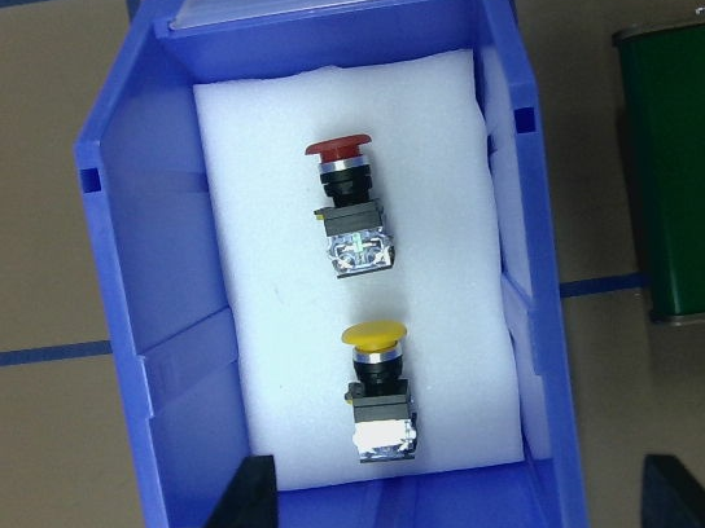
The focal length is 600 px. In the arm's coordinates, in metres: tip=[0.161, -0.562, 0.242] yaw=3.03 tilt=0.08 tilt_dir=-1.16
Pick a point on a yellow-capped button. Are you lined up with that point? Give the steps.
Yellow-capped button: at (372, 337)
Spot straight below the gripper: (454, 328)
Gap right in the picture ≈ -0.047 m
Gap up in the picture ≈ 0.001 m
Picture right, in the arm's axes = (cos(yaw), sin(yaw)) = (cos(3.03), sin(3.03)) = (-0.994, 0.111)
Picture up, in the arm's axes = (-sin(yaw), cos(yaw)) = (-0.111, -0.994)
Move = gap right × picture right + gap up × picture up = -0.047 × (-0.994, 0.111) + 0.001 × (-0.111, -0.994) = (0.047, -0.006) m
New position = tip + move = (0.161, -0.562) + (0.047, -0.006) = (0.208, -0.568) m
Distance to move = √(0.047² + (-0.006)²) = 0.047 m
Lined up (within 0.02 m)? 0.047 ≥ 0.02, so no
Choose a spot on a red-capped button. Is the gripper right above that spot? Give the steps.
Red-capped button: at (335, 149)
Spot straight below the gripper: (454, 328)
Gap right in the picture ≈ -0.064 m
Gap up in the picture ≈ 0.108 m
Picture right, in the arm's axes = (cos(yaw), sin(yaw)) = (cos(3.03), sin(3.03)) = (-0.994, 0.111)
Picture up, in the arm's axes = (-sin(yaw), cos(yaw)) = (-0.111, -0.994)
Move = gap right × picture right + gap up × picture up = -0.064 × (-0.994, 0.111) + 0.108 × (-0.111, -0.994) = (0.052, -0.114) m
New position = tip + move = (0.161, -0.562) + (0.052, -0.114) = (0.213, -0.676) m
Distance to move = √(0.052² + (-0.114)²) = 0.125 m
Lined up (within 0.02 m)? 0.125 ≥ 0.02, so no
